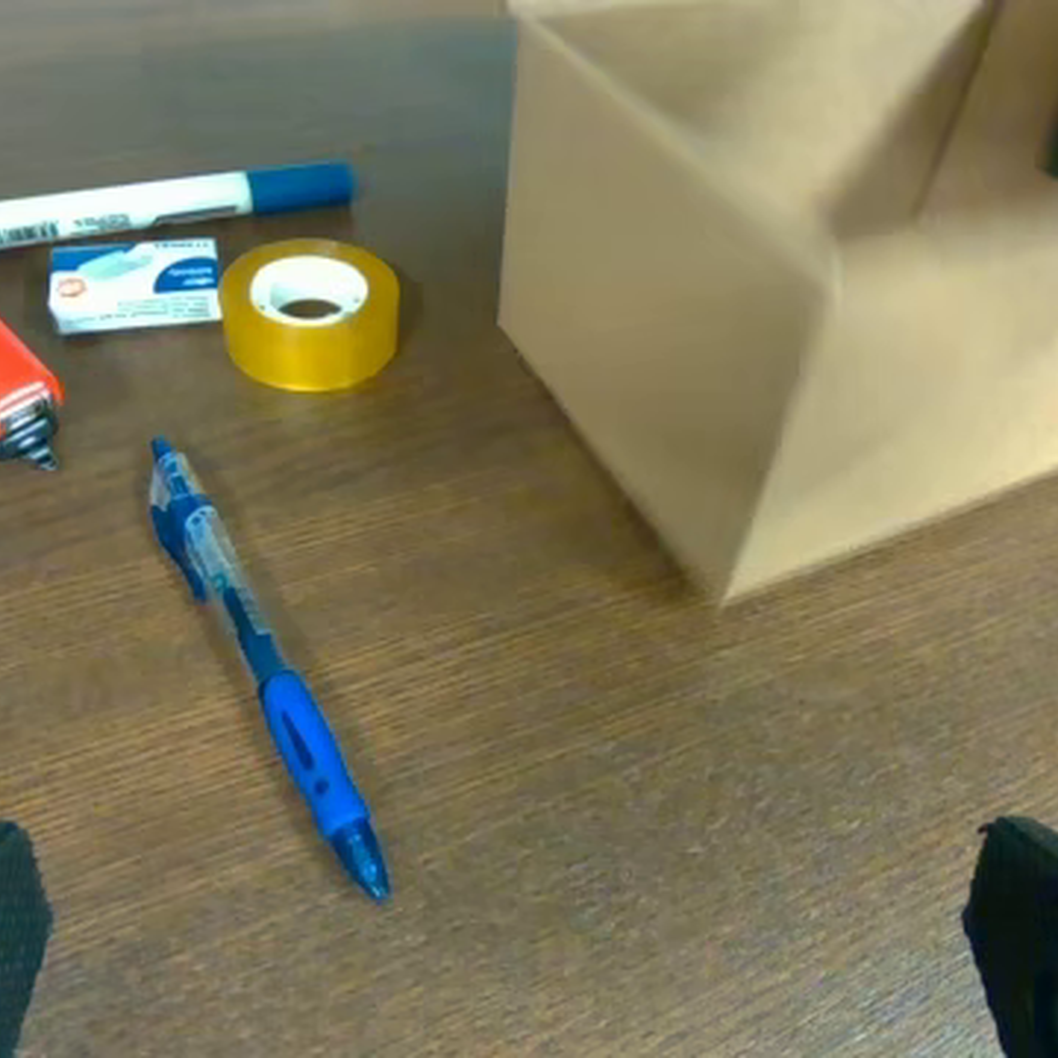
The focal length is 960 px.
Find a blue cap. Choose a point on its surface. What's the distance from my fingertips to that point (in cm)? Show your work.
Where the fingertips would meet: pixel (509, 869), depth ~ 9.5 cm
Blue cap: pixel (312, 186), depth ~ 34.9 cm
Forward = object depth - fingertip depth = 34.9 - 9.5 = 25.4 cm
Right of the fingertips ~ -7.5 cm
Down from the fingertips ~ -16.0 cm
Total distance = sqrt(forward**2 + right**2 + down**2) = sqrt(25.4**2 + (-7.5)**2 + (-16.0)**2) = 30.9 cm
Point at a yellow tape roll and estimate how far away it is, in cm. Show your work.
Pixel: (312, 292)
Opposite edges: (224, 314), (398, 314)
Size in the image = 398 - 224 = 174 px
Real size ~ 5.3 cm
Depth = focal length * real size / size in the image = 960 * 5.3 / 174 = 29.2 cm
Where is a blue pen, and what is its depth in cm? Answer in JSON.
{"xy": [186, 524], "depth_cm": 25.1}
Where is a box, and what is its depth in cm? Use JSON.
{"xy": [847, 324], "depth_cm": 19.3}
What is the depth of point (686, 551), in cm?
26.5
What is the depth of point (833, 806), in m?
0.231
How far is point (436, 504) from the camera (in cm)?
27.6
